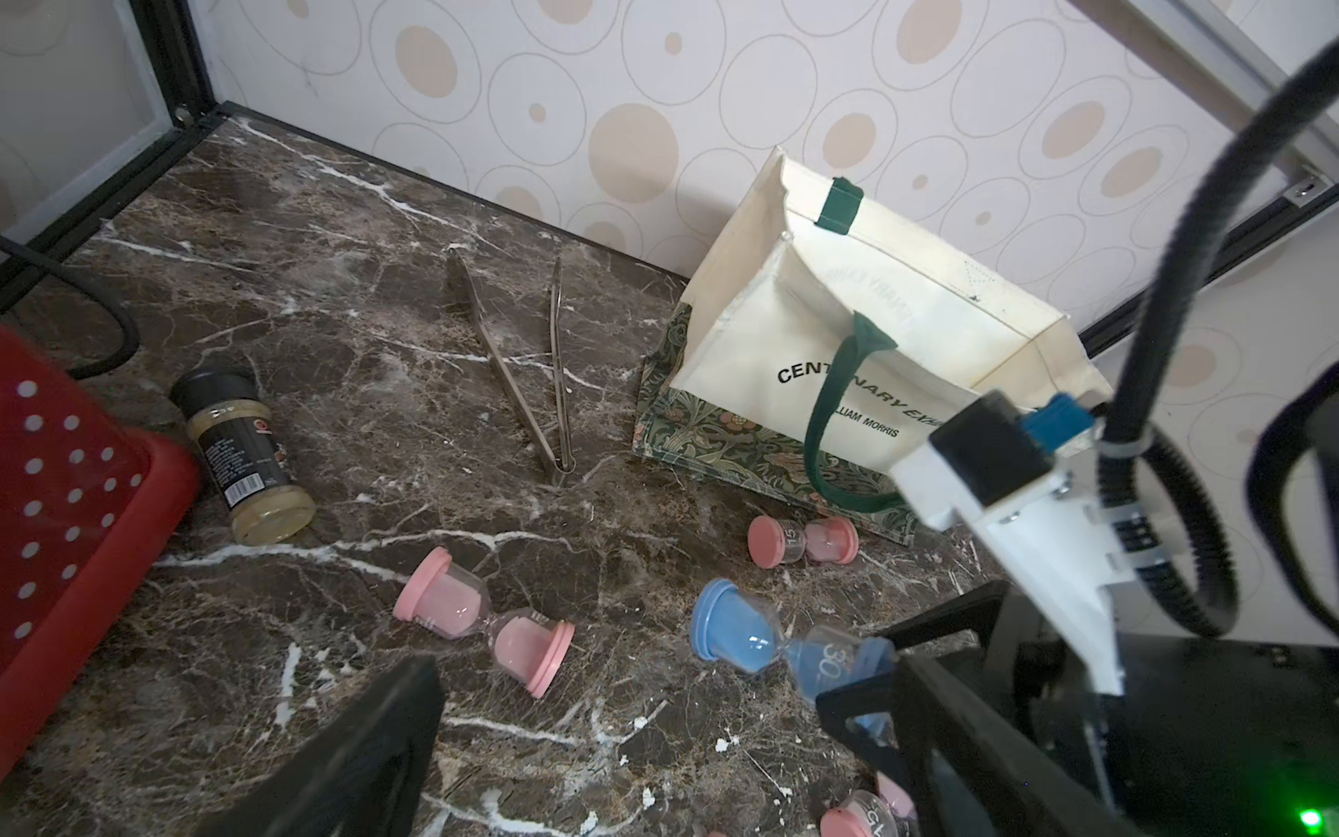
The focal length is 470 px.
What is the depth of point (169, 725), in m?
0.233
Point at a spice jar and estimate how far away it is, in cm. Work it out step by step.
Position in the image: (216, 396)
Endpoints: (202, 367), (283, 539)
Span in the image = sqrt((283 - 202)^2 + (539 - 367)^2) = 190 px
True span ≈ 11.4 cm
Depth = focal length * true span / span in the image = 470 * 11.4 / 190 = 28.2 cm
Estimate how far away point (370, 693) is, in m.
0.080
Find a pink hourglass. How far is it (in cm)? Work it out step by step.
Position in the image: (443, 600)
Endpoints: (411, 577), (560, 663)
Span in the image = sqrt((560 - 411)^2 + (663 - 577)^2) = 172 px
True span ≈ 10.0 cm
Depth = focal length * true span / span in the image = 470 * 10.0 / 172 = 27.3 cm
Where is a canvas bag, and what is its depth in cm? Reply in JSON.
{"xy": [825, 291], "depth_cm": 28.5}
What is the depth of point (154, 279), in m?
0.345
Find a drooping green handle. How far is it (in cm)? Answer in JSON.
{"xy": [867, 341], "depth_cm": 28.8}
